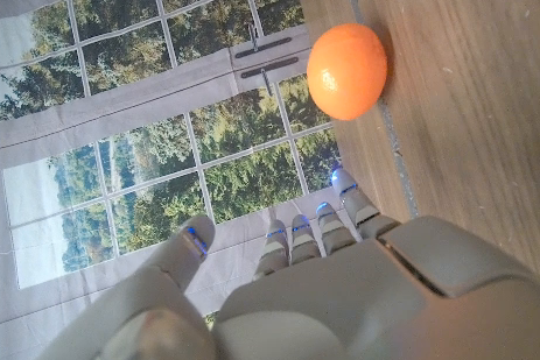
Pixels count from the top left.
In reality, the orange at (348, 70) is 7.0 centimetres wide.
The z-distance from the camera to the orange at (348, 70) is 21.9 centimetres.
